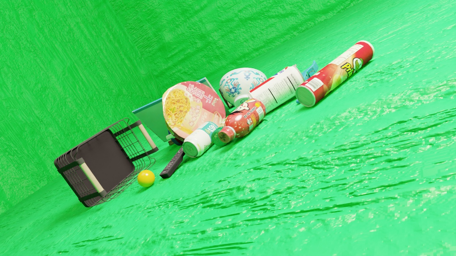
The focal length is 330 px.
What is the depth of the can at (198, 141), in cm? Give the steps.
Edges: (185, 153), (217, 126)
Physical size ≈ 10.5 cm
Size in the image = √((217 - 185)² + (153 - 126)²) = 42 px
Depth = focal length × physical size / size in the image = 330 × 10.5 / 42 = 82.5 cm
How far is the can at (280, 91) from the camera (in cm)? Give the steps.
Edges: (250, 98), (297, 67)
Physical size ≈ 13.8 cm
Size in the image = √((297 - 250)² + (98 - 67)²) = 56 px
Depth = focal length × physical size / size in the image = 330 × 13.8 / 56 = 81.3 cm
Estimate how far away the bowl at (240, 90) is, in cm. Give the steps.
Edges: (223, 99), (261, 71)
Physical size ≈ 13.9 cm
Size in the image = √((261 - 223)² + (99 - 71)²) = 47 px
Depth = focal length × physical size / size in the image = 330 × 13.9 / 47 = 97.6 cm
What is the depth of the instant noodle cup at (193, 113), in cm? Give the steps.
Edges: (166, 124), (221, 100)
Physical size ≈ 17.0 cm
Size in the image = √((221 - 166)² + (124 - 100)²) = 60 px
Depth = focal length × physical size / size in the image = 330 × 17.0 / 60 = 93.5 cm
